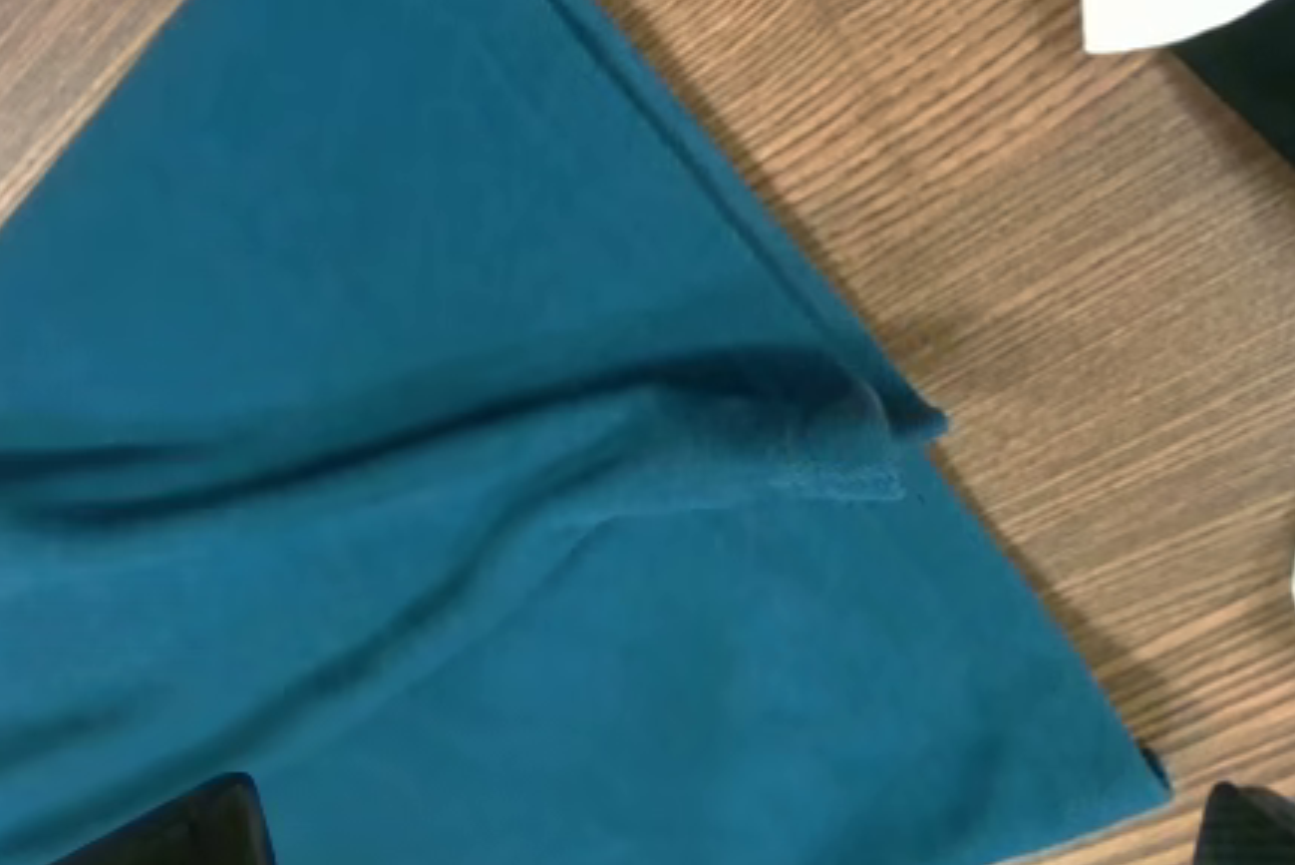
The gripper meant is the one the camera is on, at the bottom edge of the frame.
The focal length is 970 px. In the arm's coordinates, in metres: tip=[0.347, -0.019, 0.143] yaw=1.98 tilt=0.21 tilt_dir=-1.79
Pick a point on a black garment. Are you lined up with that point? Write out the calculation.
Black garment: pixel (1290, 64)
Going straight down, the gripper lands at: (862, 435)
Gap right in the picture: about 0.081 m
Gap up in the picture: about 0.081 m
Picture right, in the arm's axes = (cos(yaw), sin(yaw)) = (cos(1.98), sin(1.98)) = (-0.398, 0.917)
Picture up, in the arm's axes = (-sin(yaw), cos(yaw)) = (-0.917, -0.398)
Move = gap right * picture right + gap up * picture up = 0.081 * (-0.398, 0.917) + 0.081 * (-0.917, -0.398) = (-0.107, 0.042) m
New position = tip + move = (0.347, -0.019) + (-0.107, 0.042) = (0.240, 0.023) m
Distance to move = sqrt((-0.107)^2 + 0.042^2) = 0.115 m
Lined up (within 0.02 m)? 0.115 >= 0.02, so no
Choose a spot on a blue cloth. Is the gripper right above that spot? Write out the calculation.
Blue cloth: pixel (375, 477)
Going straight down, the gripper lands at: (862, 435)
Gap right in the picture: about -0.135 m
Gap up in the picture: about -0.022 m
Picture right, in the arm's axes = (cos(yaw), sin(yaw)) = (cos(1.98), sin(1.98)) = (-0.398, 0.917)
Picture up, in the arm's axes = (-sin(yaw), cos(yaw)) = (-0.917, -0.398)
Move = gap right * picture right + gap up * picture up = -0.135 * (-0.398, 0.917) + (-0.022) * (-0.917, -0.398) = (0.074, -0.115) m
New position = tip + move = (0.347, -0.019) + (0.074, -0.115) = (0.421, -0.134) m
Distance to move = sqrt(0.074^2 + (-0.115)^2) = 0.137 m
Lined up (within 0.02 m)? 0.137 >= 0.02, so no
